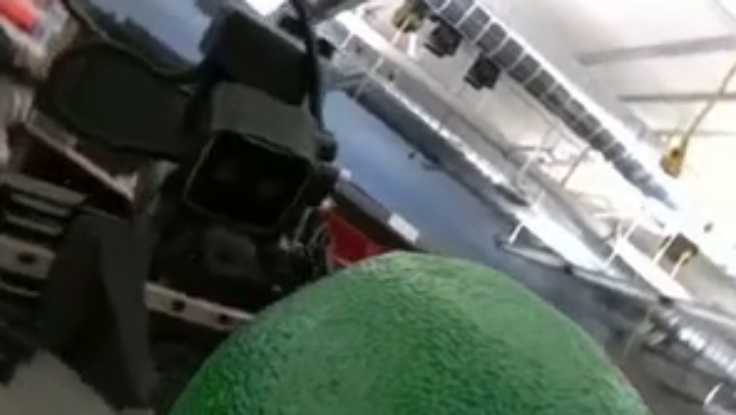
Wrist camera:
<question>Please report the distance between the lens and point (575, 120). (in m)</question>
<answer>That's 4.808 meters.</answer>
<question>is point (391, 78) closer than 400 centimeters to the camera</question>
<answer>no</answer>
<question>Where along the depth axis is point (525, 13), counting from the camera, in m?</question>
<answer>It's 4.504 meters away.</answer>
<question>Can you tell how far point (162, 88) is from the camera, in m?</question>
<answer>Approximately 0.371 meters.</answer>
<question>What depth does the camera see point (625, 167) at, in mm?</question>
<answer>4873 millimeters, roughly.</answer>
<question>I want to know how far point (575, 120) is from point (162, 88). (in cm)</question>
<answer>Looks like 463.7 centimeters.</answer>
